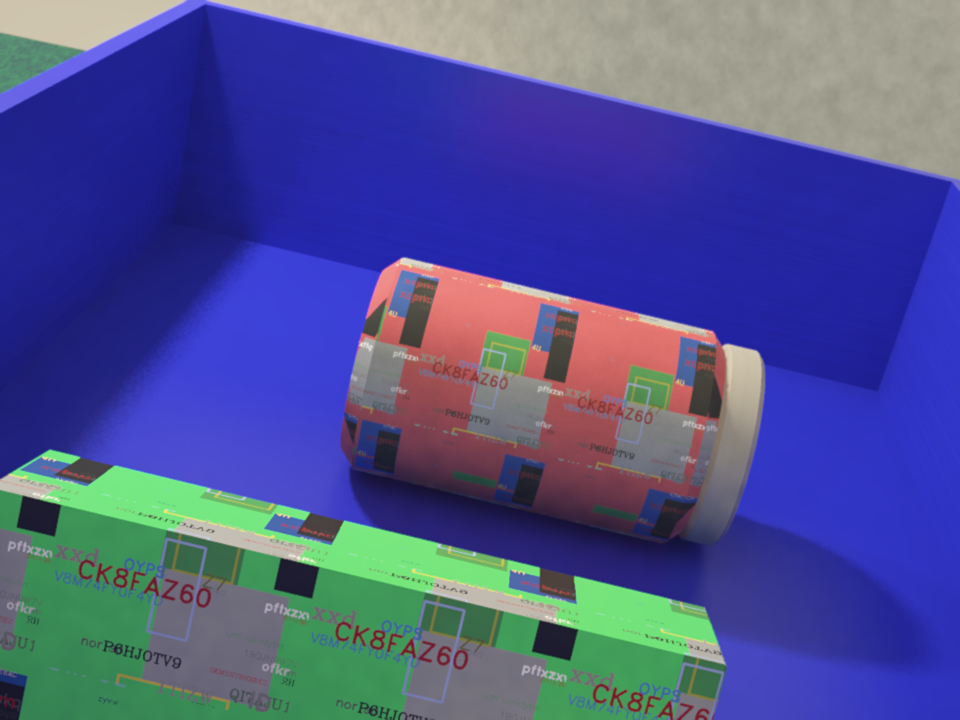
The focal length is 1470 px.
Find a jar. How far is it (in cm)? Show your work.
Pixel: (552, 405)
Opposite edges: (356, 358), (753, 453)
Size in pixels = √((753 − 356)² + (453 − 358)²) = 408 px
Real size ≈ 14.5 cm
Distance from the camera = focal length × real size ÷ size in pixels = 1470 × 14.5 ÷ 408 = 52.2 cm
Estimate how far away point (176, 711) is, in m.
0.330
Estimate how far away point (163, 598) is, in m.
0.326
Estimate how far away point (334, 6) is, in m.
5.627
